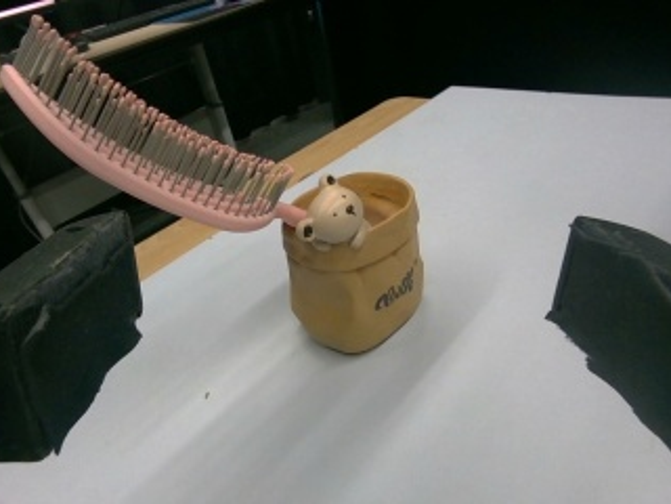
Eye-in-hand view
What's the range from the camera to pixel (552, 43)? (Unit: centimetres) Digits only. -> 98.0
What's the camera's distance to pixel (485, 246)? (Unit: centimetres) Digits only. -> 32.8
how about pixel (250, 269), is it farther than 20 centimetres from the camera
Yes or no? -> Yes.
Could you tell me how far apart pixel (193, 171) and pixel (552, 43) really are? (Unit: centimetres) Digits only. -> 103.9
